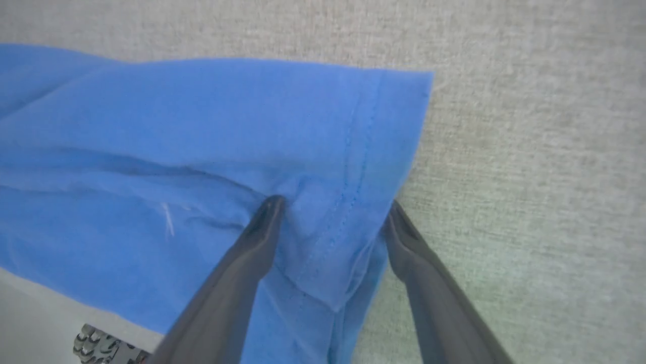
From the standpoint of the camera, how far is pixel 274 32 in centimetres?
9.7

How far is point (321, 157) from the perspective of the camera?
9.4 cm

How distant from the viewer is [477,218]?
0.283 feet

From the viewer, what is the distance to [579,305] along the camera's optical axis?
8.1 centimetres

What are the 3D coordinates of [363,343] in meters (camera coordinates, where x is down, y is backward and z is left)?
(0.072, -0.109, -0.018)

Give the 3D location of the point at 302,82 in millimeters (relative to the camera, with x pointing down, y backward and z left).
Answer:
(-37, -93, 8)

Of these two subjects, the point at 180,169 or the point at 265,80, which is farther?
the point at 180,169

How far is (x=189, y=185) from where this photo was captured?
0.12m

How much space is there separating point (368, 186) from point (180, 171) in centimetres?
9.0

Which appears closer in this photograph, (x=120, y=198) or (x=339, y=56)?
(x=339, y=56)

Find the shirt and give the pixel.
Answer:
(176, 151)

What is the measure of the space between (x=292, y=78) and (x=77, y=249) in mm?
165

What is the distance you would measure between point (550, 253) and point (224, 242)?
12.9 cm

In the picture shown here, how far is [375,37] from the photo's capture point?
0.09 metres

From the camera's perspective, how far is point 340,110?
90 millimetres

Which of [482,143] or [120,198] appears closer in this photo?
[482,143]

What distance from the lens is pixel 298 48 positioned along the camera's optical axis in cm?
9.5

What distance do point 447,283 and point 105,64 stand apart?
0.17m
